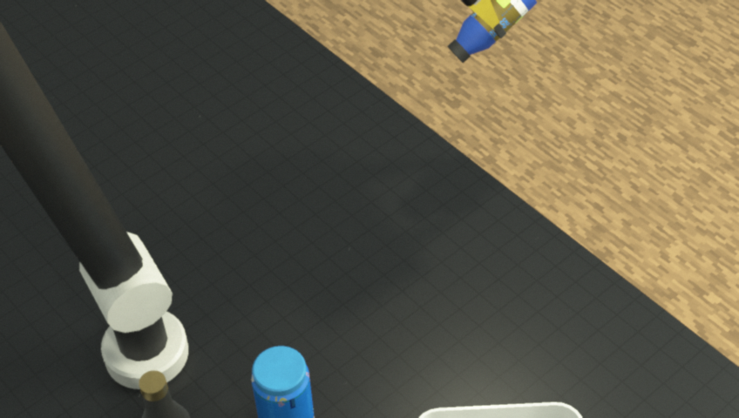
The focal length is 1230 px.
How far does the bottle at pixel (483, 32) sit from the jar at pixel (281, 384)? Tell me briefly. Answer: Around 1.7 ft, point to point.
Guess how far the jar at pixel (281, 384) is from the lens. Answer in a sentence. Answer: I'd say 4.8 ft.
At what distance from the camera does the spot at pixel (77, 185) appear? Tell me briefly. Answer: Approximately 4.4 ft.
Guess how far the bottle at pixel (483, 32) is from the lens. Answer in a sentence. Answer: It's roughly 5.1 ft from the lens.
